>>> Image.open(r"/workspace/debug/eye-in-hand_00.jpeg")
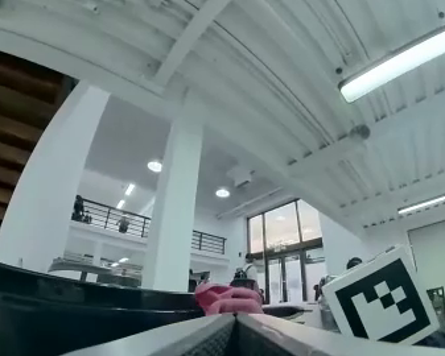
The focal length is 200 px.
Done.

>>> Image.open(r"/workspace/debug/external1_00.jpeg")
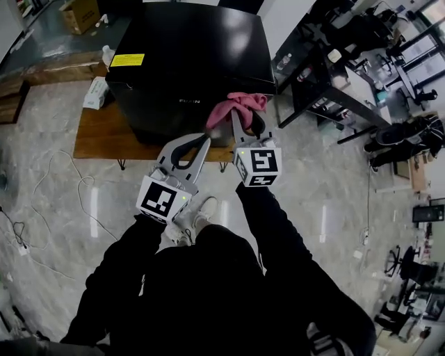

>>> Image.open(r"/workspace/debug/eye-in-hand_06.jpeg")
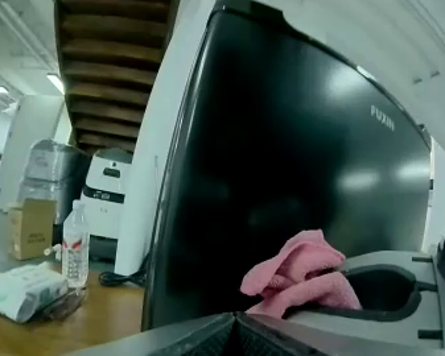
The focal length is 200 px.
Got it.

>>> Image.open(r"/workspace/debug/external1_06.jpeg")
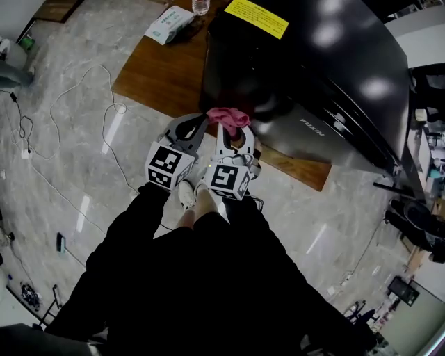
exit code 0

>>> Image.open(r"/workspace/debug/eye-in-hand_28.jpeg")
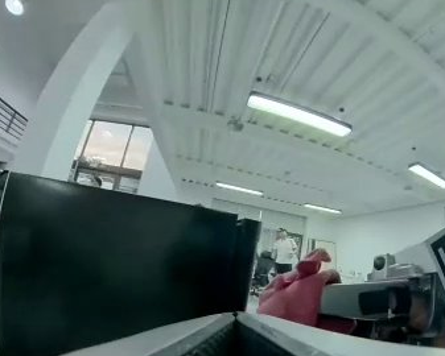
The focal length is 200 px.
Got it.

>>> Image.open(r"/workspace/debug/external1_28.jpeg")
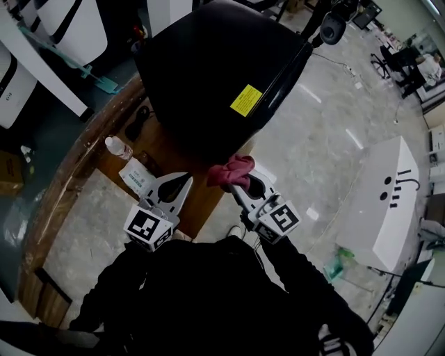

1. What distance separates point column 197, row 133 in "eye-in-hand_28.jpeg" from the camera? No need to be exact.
Depth: 3.5 meters.
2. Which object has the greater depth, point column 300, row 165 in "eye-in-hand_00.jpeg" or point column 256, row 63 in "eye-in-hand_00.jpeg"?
Point column 300, row 165 in "eye-in-hand_00.jpeg" lies farther out.
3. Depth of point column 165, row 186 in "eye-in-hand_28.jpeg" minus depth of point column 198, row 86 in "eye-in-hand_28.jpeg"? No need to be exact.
Roughly 3.9 meters farther from the camera.
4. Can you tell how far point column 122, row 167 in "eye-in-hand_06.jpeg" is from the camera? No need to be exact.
Roughly 1.8 meters from the viewpoint.
